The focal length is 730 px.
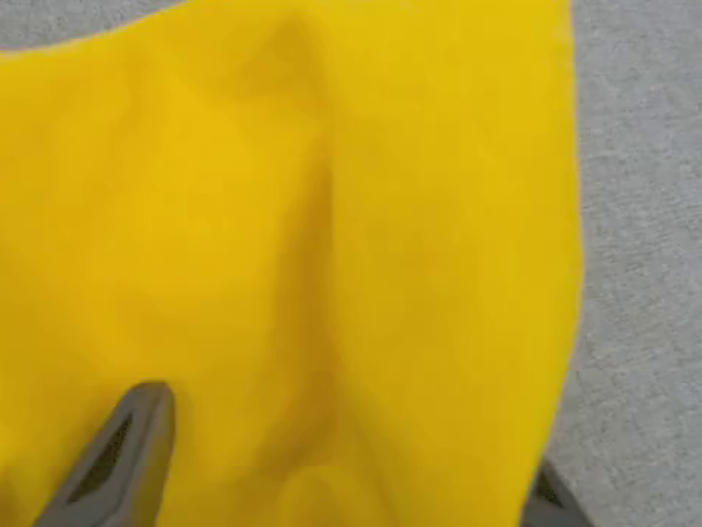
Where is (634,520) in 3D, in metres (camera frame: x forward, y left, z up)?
(0.149, -0.058, -0.052)

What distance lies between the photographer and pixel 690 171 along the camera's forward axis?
0.634 feet

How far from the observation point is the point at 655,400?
6.37 inches

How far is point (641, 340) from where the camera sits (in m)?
0.167

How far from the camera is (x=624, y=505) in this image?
15.0cm

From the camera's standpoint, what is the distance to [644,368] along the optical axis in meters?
0.164

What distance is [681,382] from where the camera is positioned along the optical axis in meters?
0.165

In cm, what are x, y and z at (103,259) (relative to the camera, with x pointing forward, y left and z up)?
(11.1, 3.8, 0.1)

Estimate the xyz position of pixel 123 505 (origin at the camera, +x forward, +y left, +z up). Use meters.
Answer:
(0.081, 0.026, -0.028)

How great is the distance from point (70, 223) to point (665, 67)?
0.169 metres

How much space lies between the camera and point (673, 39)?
0.215 meters

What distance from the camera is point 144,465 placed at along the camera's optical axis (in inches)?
3.47

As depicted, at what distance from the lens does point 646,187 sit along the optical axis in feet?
0.614
